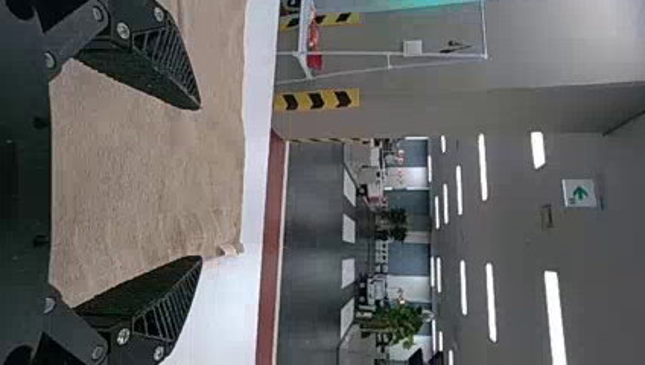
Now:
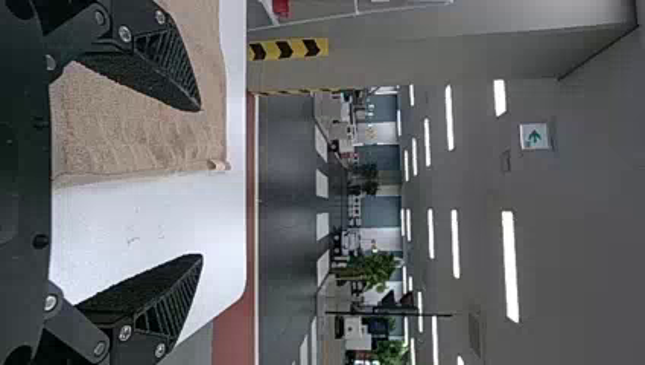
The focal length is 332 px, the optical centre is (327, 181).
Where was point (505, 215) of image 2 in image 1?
[548, 275]
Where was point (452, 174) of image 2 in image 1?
[486, 225]
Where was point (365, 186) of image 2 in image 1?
[393, 231]
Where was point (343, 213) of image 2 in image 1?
[369, 259]
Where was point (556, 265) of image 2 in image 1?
[613, 341]
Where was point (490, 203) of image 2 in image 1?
[530, 259]
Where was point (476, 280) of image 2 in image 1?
[516, 346]
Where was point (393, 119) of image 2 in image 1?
[423, 164]
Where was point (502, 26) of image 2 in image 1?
[541, 81]
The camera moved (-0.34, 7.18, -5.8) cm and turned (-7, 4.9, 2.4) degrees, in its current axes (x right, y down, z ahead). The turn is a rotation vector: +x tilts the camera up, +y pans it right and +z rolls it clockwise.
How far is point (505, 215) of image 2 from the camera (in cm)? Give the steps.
Match in image 1: (548, 275)
Lens distortion: small
Without the rotation = (548, 275) rotated by (7, -4.9, -2.4) degrees = (507, 221)
Parallax in y = 221 - 215 = 6 px, too small to triangulate
Depth ≈ 387.5 cm
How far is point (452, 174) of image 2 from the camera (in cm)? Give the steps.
Match in image 1: (486, 225)
Lens distortion: small
Without the rotation = (486, 225) rotated by (7, -4.9, -2.4) degrees = (452, 178)
Parallax in y = 178 - 174 = 4 px, too small to triangulate
Depth ≈ 644.0 cm
